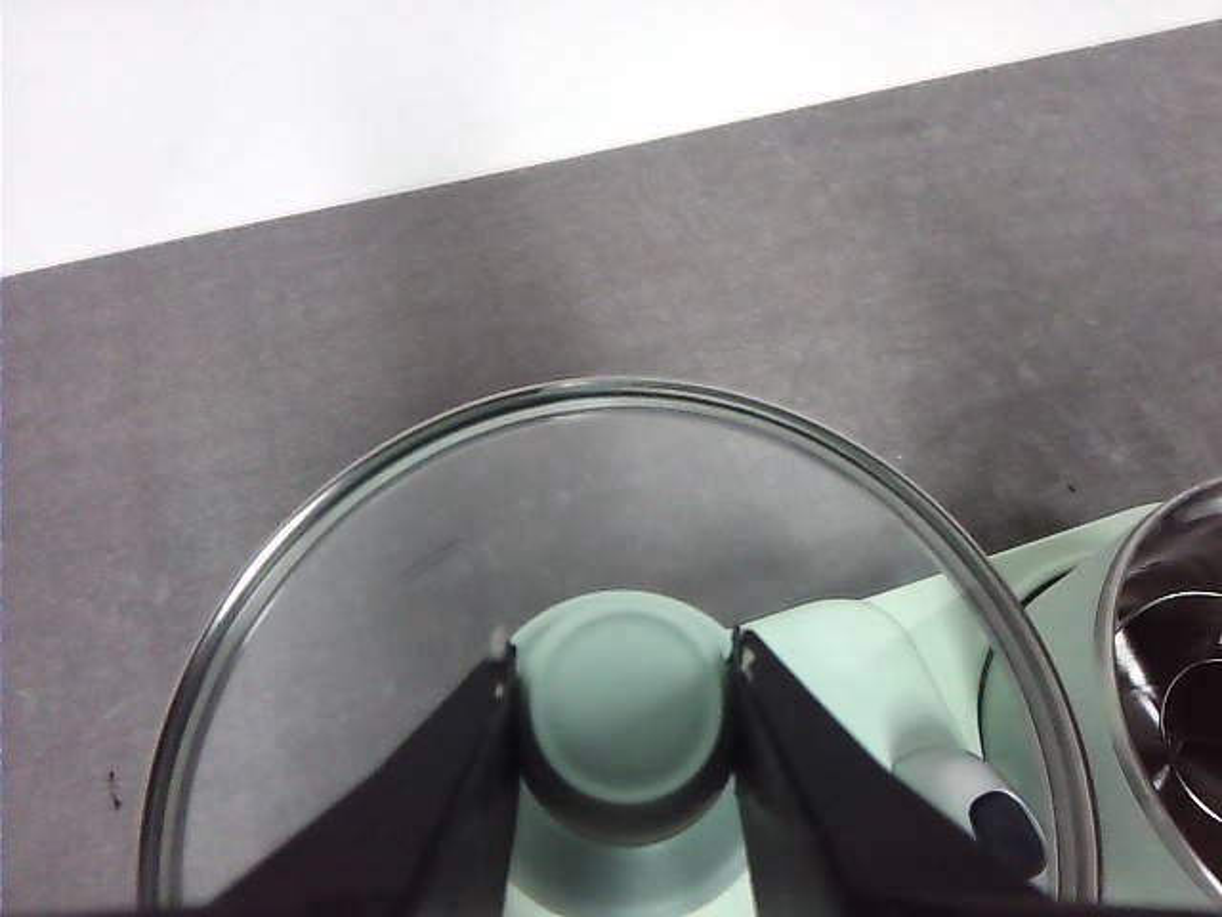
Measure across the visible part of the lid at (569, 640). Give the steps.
Actual size ≈ 15.2 cm
Endpoints: (199, 644), (1033, 637)
Size in the image = √((1033 − 199)² + (644 − 637)²) = 834 px
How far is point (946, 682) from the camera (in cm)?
33.4
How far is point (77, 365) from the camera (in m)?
0.442
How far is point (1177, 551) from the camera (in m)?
0.297
